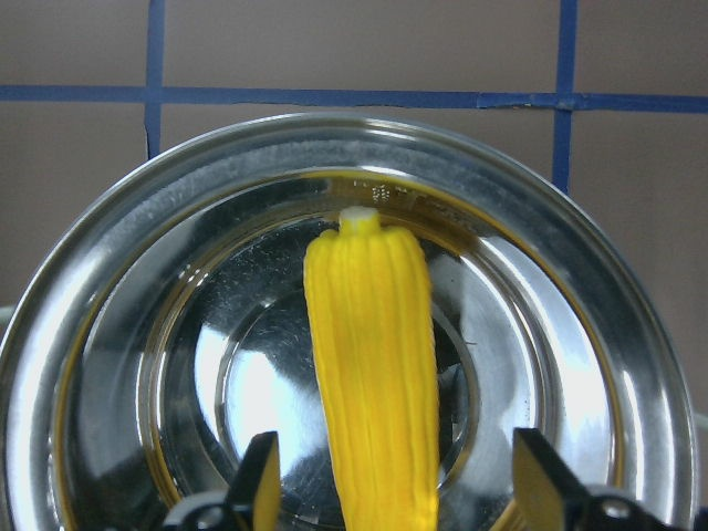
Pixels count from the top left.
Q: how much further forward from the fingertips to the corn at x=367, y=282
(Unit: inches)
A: 2.1in forward.
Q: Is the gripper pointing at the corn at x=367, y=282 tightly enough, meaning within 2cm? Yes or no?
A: no
